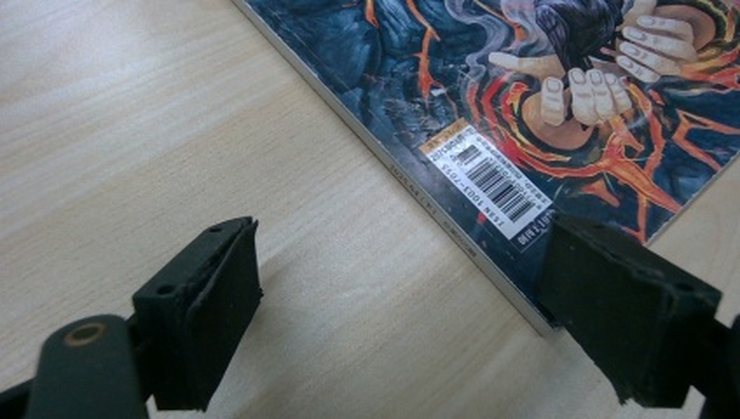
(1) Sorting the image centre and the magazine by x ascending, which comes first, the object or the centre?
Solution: the centre
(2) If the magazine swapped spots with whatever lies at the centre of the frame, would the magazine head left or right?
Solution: left
